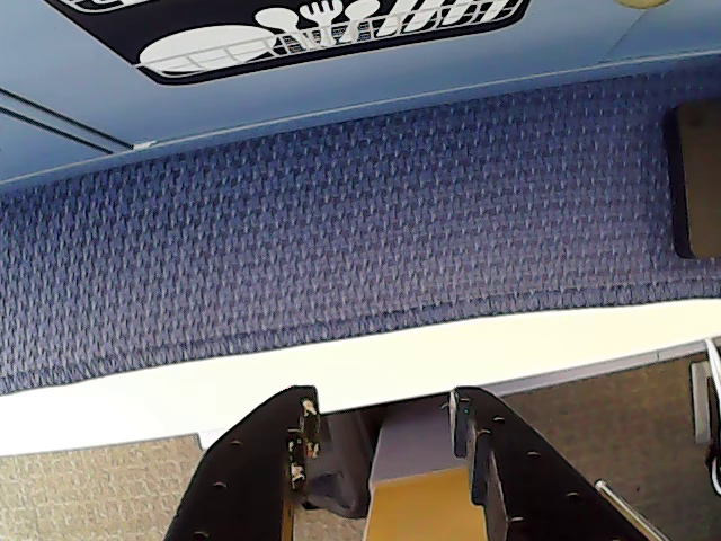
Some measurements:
Find the distance between the surface at column 61, row 198 and the surface at column 384, row 264. -> 0.149 m
Check whether the distance from the camera to the surface at column 671, row 90 is below 0.64 m. True or false? -> true
Q: distance between the surface at column 391, row 361 and the surface at column 58, row 319? -> 0.157 m
distance from the surface at column 671, row 90 to the surface at column 174, row 246? -> 0.229 m
What's the camera depth reading for the surface at column 58, row 319? -> 0.331 m
what depth is the surface at column 61, row 198 at -> 0.324 m
